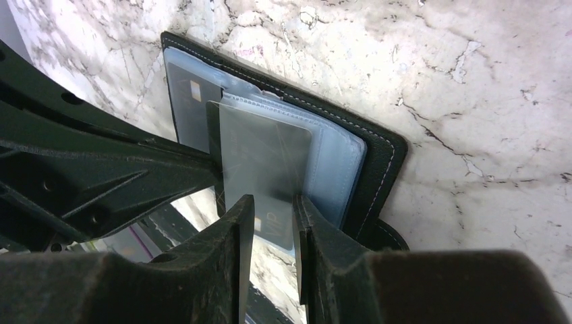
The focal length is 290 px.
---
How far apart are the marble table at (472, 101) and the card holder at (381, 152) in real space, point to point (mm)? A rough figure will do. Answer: 34 millimetres
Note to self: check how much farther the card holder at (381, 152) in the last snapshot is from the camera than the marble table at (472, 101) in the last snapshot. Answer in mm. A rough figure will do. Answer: 24 millimetres
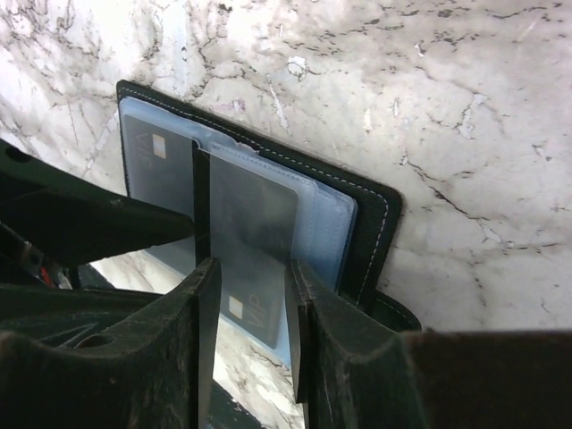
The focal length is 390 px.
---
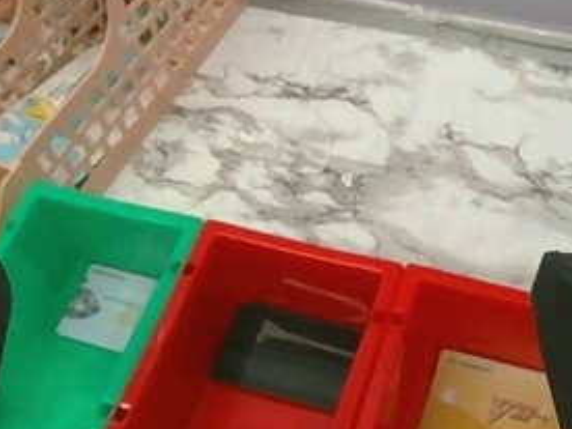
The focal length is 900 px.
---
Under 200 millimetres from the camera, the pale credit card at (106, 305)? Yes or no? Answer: no
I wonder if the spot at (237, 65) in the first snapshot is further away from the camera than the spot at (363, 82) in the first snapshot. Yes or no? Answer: yes
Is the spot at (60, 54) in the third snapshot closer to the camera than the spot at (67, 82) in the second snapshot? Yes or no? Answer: no
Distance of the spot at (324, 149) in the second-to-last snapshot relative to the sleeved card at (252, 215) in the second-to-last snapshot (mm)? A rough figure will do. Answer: 43 millimetres
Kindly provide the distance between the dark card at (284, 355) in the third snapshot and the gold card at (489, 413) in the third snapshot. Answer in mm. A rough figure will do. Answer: 125 millimetres
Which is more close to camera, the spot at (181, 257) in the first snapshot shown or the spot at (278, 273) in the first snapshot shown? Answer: the spot at (181, 257) in the first snapshot shown
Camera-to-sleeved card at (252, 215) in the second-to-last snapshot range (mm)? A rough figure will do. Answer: 161 millimetres
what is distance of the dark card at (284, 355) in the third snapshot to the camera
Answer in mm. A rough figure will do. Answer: 549 millimetres
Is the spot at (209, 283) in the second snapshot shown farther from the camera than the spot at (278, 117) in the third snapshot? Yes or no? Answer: no
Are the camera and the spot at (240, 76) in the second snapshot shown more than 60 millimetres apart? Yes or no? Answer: yes
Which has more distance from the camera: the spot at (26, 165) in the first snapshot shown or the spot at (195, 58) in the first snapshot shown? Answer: the spot at (195, 58) in the first snapshot shown
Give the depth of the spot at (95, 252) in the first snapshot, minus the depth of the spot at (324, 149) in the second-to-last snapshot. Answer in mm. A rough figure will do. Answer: -104 millimetres
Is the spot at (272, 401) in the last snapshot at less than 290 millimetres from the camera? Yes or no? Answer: no
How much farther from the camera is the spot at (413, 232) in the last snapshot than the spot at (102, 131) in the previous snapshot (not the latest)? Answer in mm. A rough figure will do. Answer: 356 millimetres
